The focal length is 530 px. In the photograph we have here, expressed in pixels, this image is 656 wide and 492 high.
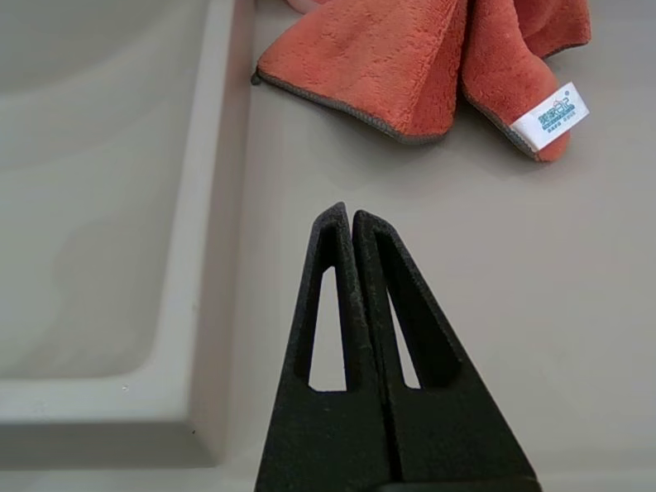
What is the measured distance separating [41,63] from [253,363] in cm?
32.4

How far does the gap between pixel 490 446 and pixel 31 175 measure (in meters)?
0.387

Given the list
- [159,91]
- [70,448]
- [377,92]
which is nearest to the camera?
[70,448]

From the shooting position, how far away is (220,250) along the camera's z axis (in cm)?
24.3

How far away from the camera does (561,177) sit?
1.020 feet

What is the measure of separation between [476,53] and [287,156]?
0.121m

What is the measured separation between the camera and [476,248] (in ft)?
0.934

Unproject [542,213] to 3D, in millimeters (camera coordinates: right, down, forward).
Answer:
(118, -18, 297)

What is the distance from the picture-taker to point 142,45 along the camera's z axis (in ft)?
1.384

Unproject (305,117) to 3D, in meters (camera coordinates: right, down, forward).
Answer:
(-0.014, -0.082, 0.340)

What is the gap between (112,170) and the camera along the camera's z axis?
362 millimetres

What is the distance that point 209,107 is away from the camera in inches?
10.25

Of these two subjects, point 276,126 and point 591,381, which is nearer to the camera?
point 591,381

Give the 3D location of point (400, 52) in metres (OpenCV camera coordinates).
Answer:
(0.037, -0.098, 0.270)

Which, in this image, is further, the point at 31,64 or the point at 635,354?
the point at 31,64

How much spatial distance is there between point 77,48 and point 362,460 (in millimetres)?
440

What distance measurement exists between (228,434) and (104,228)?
0.556ft

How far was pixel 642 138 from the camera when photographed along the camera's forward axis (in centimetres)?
32.8

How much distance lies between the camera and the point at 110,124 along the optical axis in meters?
0.389

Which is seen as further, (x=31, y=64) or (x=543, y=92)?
(x=31, y=64)

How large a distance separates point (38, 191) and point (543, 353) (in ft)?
1.090

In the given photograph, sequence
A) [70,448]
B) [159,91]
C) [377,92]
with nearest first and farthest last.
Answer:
1. [70,448]
2. [377,92]
3. [159,91]

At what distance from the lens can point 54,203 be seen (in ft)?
1.160
